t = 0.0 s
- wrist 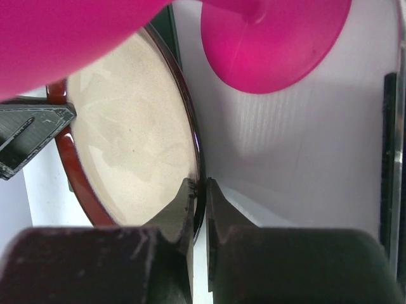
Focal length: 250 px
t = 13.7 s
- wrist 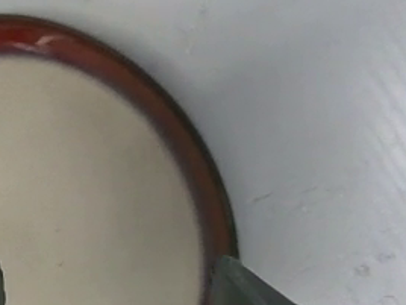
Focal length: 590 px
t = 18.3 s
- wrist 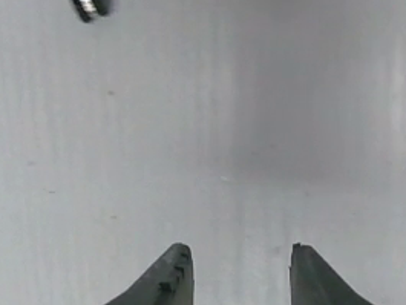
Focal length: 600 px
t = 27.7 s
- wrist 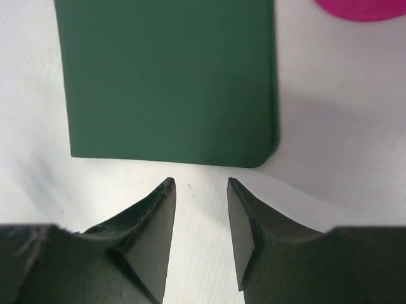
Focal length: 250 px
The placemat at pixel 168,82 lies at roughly 18 centimeters from the camera.
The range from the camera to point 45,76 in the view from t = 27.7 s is 31 centimeters.
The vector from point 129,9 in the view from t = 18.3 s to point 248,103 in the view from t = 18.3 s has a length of 5 centimeters.
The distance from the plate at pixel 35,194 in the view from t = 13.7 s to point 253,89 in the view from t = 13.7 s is 11 centimeters.
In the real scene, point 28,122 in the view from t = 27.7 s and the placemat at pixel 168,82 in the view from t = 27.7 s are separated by 29 centimeters, point to point.
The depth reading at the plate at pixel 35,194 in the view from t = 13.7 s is 26 centimeters.
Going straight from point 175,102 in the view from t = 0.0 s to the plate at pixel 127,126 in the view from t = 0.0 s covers 6 centimeters.
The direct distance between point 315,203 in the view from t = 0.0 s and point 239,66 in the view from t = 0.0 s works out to 8 centimeters.
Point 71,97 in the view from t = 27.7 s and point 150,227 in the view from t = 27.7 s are 24 centimeters apart.
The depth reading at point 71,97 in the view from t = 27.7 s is 26 centimeters.
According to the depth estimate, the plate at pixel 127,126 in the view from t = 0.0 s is 19 centimeters from the camera.
